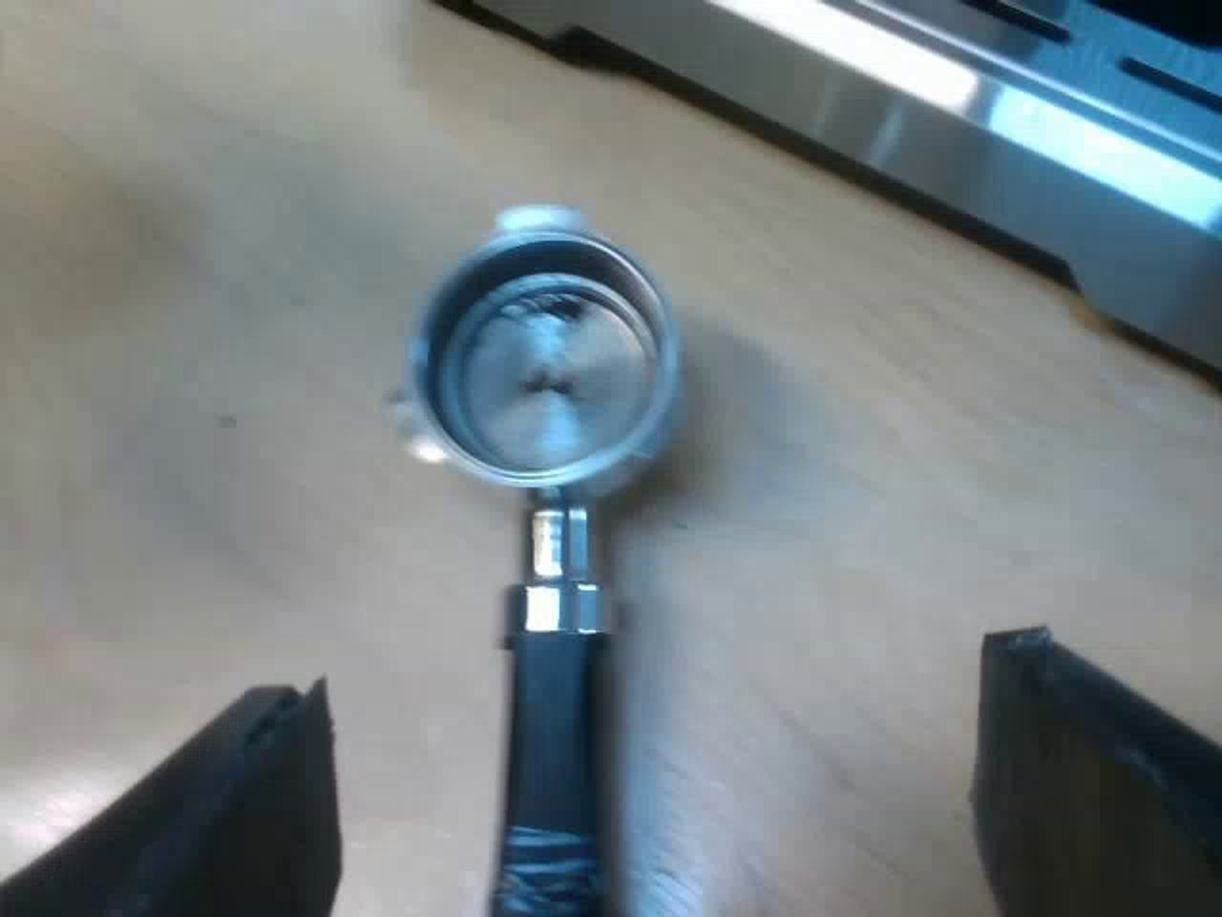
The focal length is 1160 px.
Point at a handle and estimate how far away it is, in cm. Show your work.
Position in the image: (548, 877)
Opposite edges: (508, 774), (594, 775)
Size in the image = sqrt((594 - 508)^2 + (775 - 774)^2) = 86 px
Physical size: about 1.9 cm
Distance = focal length * physical size / size in the image = 1160 * 1.9 / 86 = 25.6 cm
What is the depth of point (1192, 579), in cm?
28.6
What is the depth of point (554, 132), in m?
0.35
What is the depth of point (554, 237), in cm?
25.8
